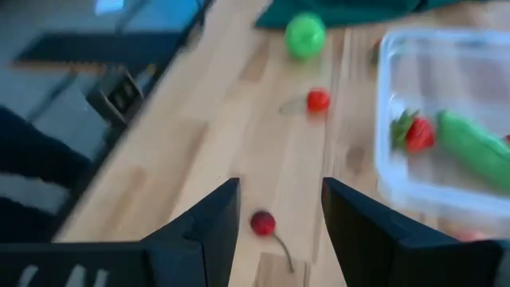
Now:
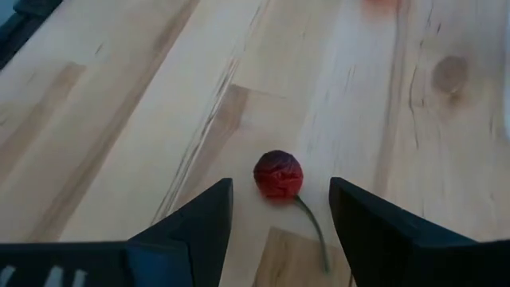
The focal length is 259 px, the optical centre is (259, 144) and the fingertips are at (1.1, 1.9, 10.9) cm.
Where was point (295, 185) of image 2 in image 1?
[272, 228]
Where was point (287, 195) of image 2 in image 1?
[268, 233]
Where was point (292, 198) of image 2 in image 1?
[271, 235]
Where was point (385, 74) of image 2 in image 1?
[319, 160]
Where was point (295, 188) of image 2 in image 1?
[272, 229]
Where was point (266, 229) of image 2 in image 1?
[258, 253]
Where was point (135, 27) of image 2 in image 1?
[174, 142]
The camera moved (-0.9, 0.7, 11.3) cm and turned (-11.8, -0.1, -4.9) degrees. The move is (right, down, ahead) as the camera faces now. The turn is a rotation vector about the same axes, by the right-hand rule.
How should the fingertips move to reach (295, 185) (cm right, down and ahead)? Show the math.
Match in image 1: (272, 228)
Lens distortion: small
Corrected for the turn = (272, 228) rotated by (11.8, 0.1, 4.9) degrees = (267, 173)
Disparity in x = 267 − 295 = -28 px
Pixels from centre = 267 − 259 = 8 px
Depth = (focal length × move right − pixels from centre × move ahead) / disparity = (259 × (-0.9) − 8 × 11.3) / (-28) = (-233.1 − 90.4) / (-28) = -323.5 / (-28) = 11.6 cm
Right of the camera = (x − centre x) × depth / focal length = (295 − 259) × 11.6 / 259 = 1.6 cm
Down from the camera = (y − centre y) × depth / focal length = (185 − 144) × 11.6 / 259 = 1.8 cm
From the fingertips = (right, down, depth) − fingertips = (1.6, 1.8, 11.6) − (1.1, 1.9, 10.9) = (0.5, -0.1, 0.7) cm
Would the fingertips close on that exact spot? maybe
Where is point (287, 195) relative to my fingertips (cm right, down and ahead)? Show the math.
Match in image 1: (268, 233)
Lens distortion: small
Corrected for the turn = (268, 233) rotated by (11.8, 0.1, 4.9) degrees = (263, 177)
Disparity in x = 263 − 287 = -24 px
Pixels from centre = 263 − 259 = 4 px
Depth = (focal length × move right − pixels from centre × move ahead) / disparity = (259 × (-0.9) − 4 × 11.3) / (-24) = (-233.1 − 45.2) / (-24) = -278.3 / (-24) = 11.6 cm
Right of the camera = (x − centre x) × depth / focal length = (287 − 259) × 11.6 / 259 = 1.3 cm
Down from the camera = (y − centre y) × depth / focal length = (195 − 144) × 11.6 / 259 = 2.3 cm
From the fingertips = (right, down, depth) − fingertips = (1.3, 2.3, 11.6) − (1.1, 1.9, 10.9) = (0.2, 0.4, 0.7) cm
Would the fingertips close on that exact spot? yes
